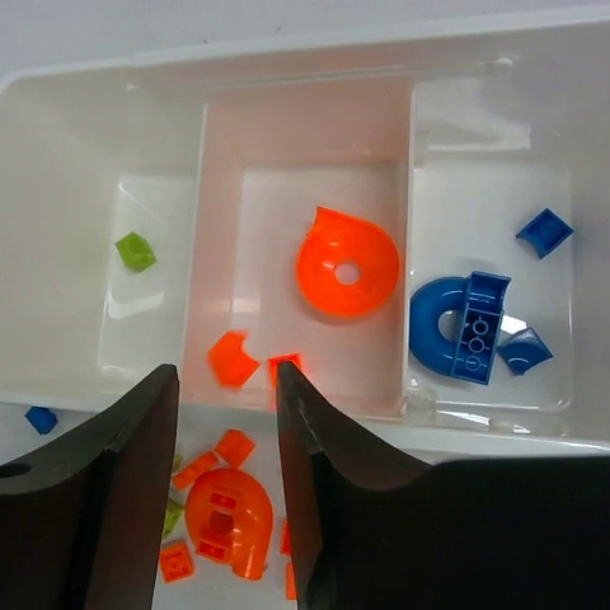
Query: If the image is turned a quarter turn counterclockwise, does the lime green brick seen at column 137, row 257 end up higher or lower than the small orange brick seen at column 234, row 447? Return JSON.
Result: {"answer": "lower"}
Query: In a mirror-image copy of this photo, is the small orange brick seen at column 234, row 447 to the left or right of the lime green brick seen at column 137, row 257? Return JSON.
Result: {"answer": "left"}
